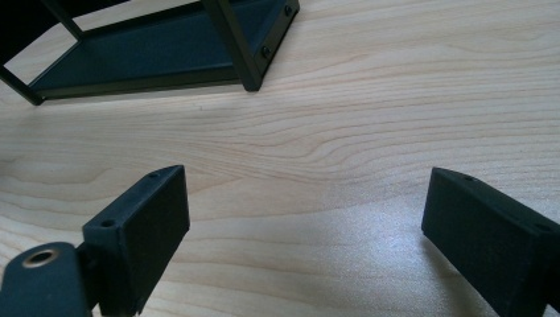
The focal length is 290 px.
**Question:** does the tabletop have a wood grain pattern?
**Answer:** Yes, wood grain lines run across the whole surface.

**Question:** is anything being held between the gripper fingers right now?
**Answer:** No, the gap is empty.

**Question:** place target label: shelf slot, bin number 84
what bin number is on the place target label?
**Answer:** The label gives bin number 84.

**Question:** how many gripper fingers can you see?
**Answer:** Two fingers.

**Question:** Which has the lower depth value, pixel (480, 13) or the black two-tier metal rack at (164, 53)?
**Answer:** pixel (480, 13)

